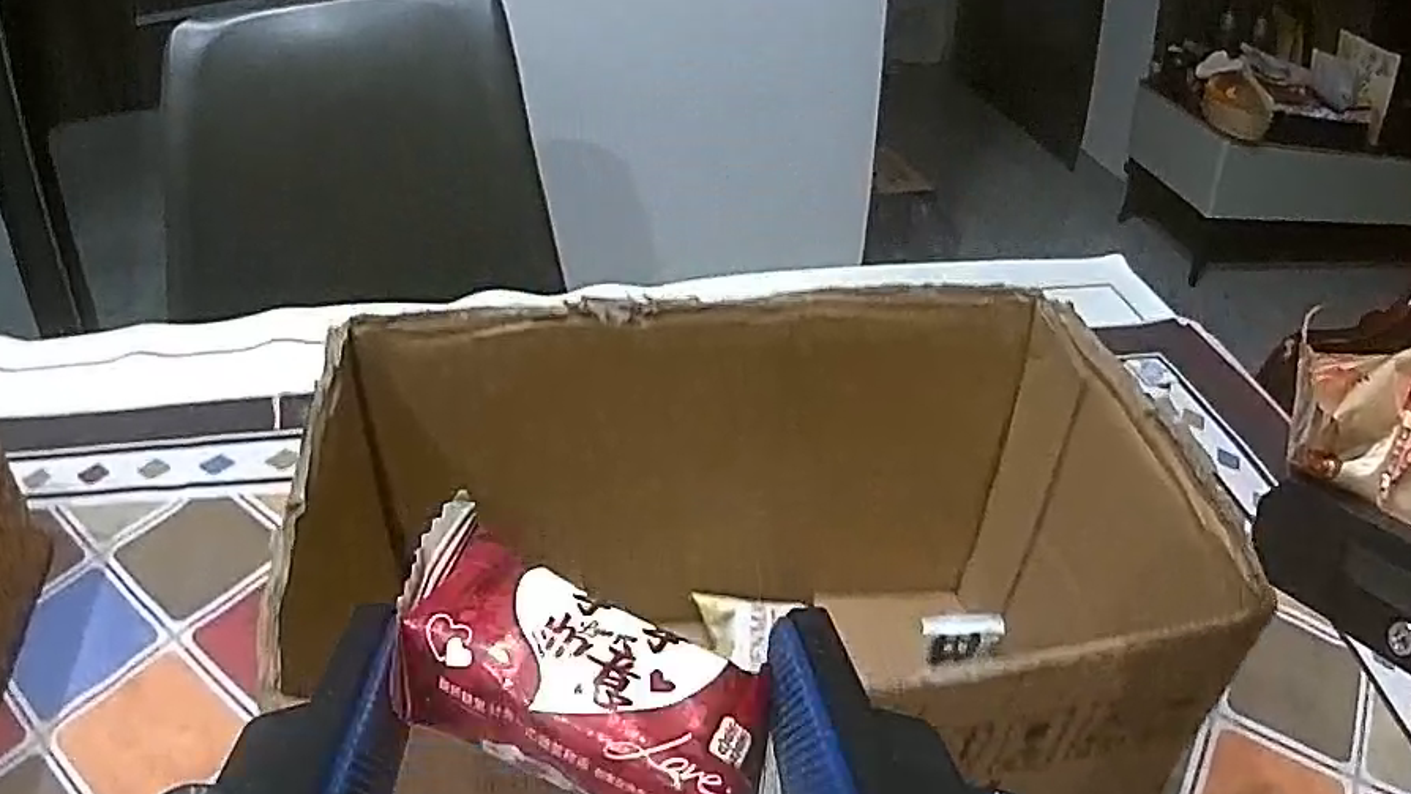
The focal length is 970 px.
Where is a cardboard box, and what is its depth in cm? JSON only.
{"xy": [894, 455], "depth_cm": 33.1}
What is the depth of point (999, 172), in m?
2.594
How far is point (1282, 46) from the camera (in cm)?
193.9
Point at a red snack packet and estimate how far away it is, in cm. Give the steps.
Pixel: (568, 690)
Opposite edges: (571, 791), (659, 628)
Size in the image = sqrt((659 - 571)^2 + (791 - 628)^2) = 185 px
Real size ≈ 2.2 cm
Depth = focal length * real size / size in the image = 970 * 2.2 / 185 = 11.5 cm
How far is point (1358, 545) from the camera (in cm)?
10.5
